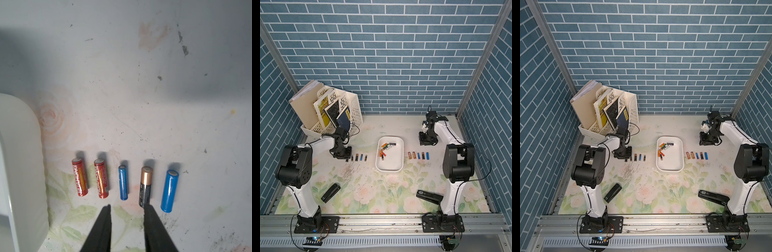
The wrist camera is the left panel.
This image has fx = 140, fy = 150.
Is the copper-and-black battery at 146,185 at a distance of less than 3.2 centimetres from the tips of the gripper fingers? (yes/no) no
